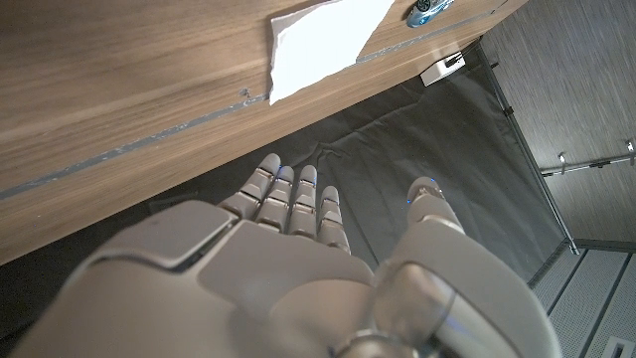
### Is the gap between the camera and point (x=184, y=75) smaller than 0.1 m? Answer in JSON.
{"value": false}

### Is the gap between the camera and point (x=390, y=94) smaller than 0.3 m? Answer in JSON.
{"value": false}

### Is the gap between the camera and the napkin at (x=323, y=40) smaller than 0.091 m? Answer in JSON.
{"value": false}

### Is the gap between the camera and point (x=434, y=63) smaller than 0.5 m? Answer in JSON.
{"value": false}

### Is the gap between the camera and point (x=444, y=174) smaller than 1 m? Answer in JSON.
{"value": true}

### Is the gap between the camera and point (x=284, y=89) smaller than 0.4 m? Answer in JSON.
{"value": true}

